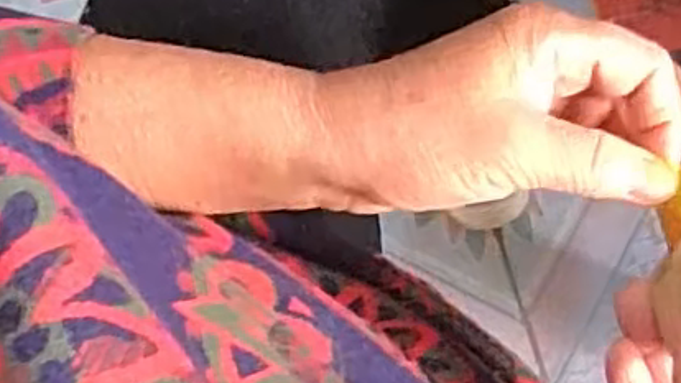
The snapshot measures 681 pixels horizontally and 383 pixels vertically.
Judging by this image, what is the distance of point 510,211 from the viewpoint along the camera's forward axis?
0.857 m

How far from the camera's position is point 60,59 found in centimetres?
33.8

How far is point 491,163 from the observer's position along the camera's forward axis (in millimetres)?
304

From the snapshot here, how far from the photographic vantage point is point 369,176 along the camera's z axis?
31.5 centimetres

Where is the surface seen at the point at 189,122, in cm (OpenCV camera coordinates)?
(-4.7, -2.2, 32.8)

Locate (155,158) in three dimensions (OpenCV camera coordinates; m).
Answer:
(-0.058, -0.010, 0.330)

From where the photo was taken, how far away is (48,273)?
7.77 inches

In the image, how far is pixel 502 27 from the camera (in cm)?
31.6

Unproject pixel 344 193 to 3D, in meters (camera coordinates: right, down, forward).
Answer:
(0.002, 0.001, 0.325)

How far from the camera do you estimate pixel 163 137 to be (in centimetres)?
33.0

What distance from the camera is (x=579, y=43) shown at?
31.2cm

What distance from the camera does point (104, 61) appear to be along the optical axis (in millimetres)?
337

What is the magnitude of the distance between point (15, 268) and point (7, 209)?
0.048 ft
